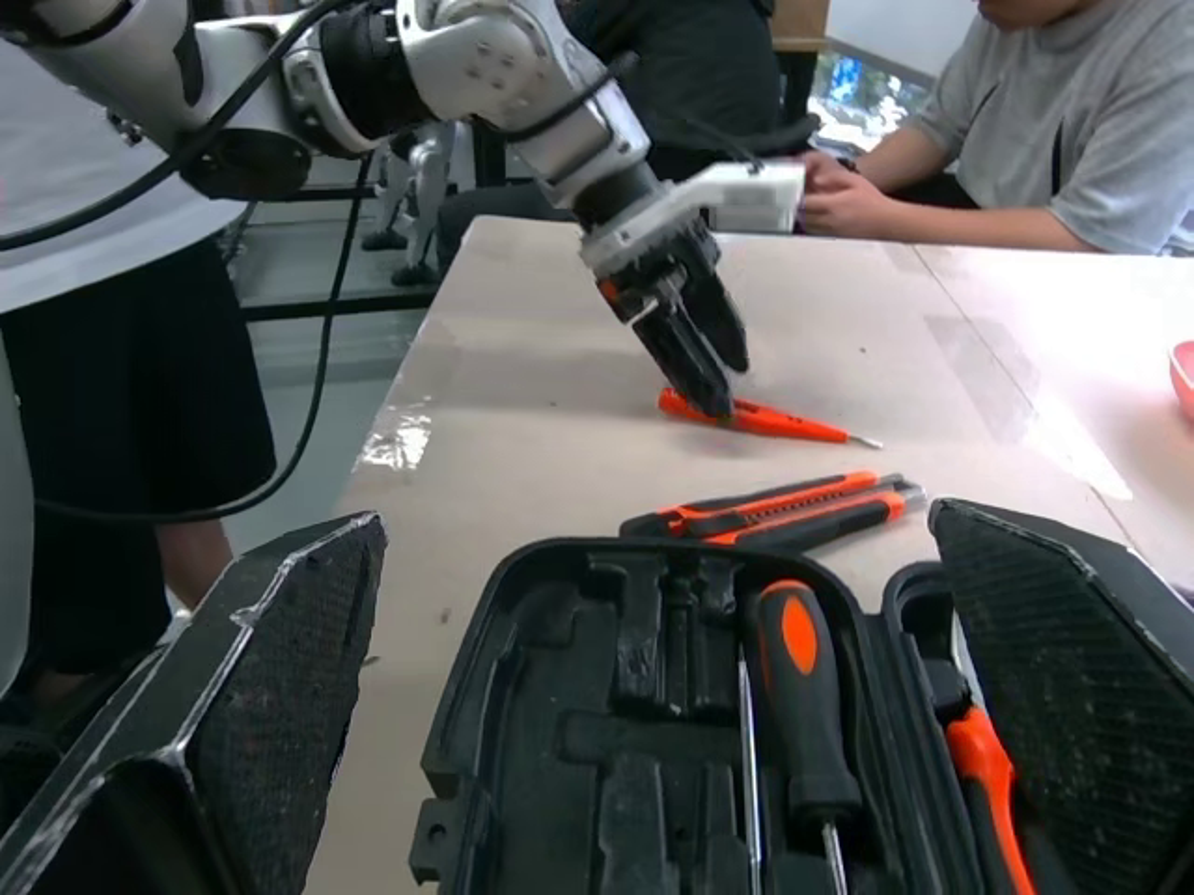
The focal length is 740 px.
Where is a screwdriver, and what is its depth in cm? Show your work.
Pixel: (797, 660)
Opposite edges: (782, 743), (839, 732)
Size in pixels = sqrt((839 - 782)^2 + (743 - 732)^2) = 58 px
Actual size ≈ 1.8 cm
Depth = focal length * actual size / size in pixels = 740 * 1.8 / 58 = 23.0 cm
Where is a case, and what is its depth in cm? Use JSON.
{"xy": [583, 756], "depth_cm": 23.5}
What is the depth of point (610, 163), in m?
0.355
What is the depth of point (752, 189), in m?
0.357
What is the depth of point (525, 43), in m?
0.308
